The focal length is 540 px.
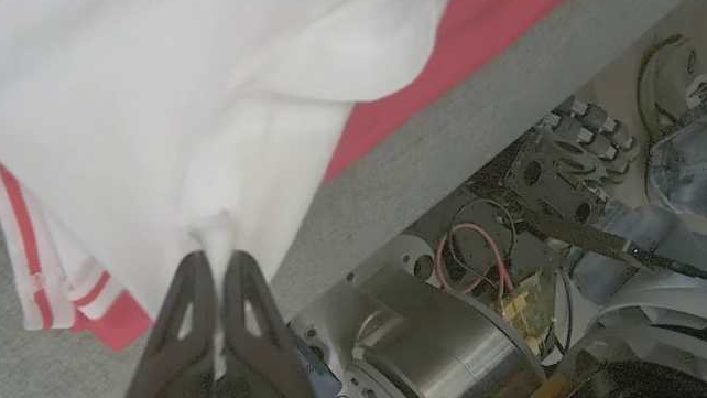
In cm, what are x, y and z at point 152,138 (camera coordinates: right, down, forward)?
(-4.7, -1.5, 12.1)

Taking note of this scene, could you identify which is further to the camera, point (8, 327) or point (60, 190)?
point (8, 327)

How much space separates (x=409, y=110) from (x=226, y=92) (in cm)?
9.3

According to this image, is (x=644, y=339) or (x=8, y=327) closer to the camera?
(x=8, y=327)

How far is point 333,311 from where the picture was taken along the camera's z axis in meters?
0.53

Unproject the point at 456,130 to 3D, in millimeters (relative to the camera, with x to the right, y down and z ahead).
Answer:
(41, -28, 244)

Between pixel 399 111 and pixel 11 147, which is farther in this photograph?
pixel 399 111

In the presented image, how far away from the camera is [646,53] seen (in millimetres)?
879

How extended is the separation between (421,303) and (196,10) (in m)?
0.39

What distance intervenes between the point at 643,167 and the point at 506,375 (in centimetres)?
61.2

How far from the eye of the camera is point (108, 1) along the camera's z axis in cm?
11.7

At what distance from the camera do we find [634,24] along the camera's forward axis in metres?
0.30

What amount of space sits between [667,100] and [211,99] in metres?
0.91

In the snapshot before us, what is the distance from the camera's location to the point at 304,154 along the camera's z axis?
13.4cm

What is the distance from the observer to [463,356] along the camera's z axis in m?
0.43

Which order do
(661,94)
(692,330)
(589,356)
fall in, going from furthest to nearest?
(661,94)
(589,356)
(692,330)

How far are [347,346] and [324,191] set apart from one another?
0.32m

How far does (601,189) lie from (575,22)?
41.5 centimetres

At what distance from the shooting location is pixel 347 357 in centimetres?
49.9

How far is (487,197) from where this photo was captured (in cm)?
60.7

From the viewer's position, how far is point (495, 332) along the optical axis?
443 mm

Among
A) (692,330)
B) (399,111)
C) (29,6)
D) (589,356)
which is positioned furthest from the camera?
(589,356)

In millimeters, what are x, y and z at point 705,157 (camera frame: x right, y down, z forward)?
(471, -56, 858)
